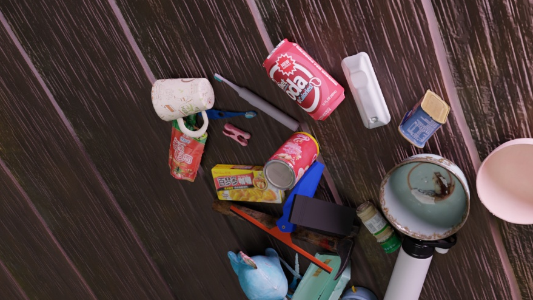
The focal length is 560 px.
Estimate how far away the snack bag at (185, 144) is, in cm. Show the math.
Edge pixels: (193, 114), (185, 180)
Actual span ≈ 14.0 cm
Span in pixels = √((193 - 185)² + (180 - 114)²) = 66 px
Distance from the camera = focal length · actual span / span in pixels = 560 · 14.0 / 66 = 118.8 cm
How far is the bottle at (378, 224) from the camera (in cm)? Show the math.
Edge pixels: (361, 204), (397, 249)
Actual span ≈ 11.6 cm
Span in pixels = √((397 - 361)² + (249 - 204)²) = 58 px
Distance from the camera = focal length · actual span / span in pixels = 560 · 11.6 / 58 = 112.0 cm
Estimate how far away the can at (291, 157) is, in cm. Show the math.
Edge pixels: (312, 135), (271, 185)
Actual span ≈ 12.1 cm
Span in pixels = √((312 - 271)² + (185 - 135)²) = 65 px
Distance from the camera = focal length · actual span / span in pixels = 560 · 12.1 / 65 = 104.2 cm
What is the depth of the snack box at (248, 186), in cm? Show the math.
Edge pixels: (215, 187), (283, 191)
Actual span ≈ 14.5 cm
Span in pixels = √((283 - 215)² + (191 - 187)²) = 68 px
Distance from the camera = focal length · actual span / span in pixels = 560 · 14.5 / 68 = 119.4 cm
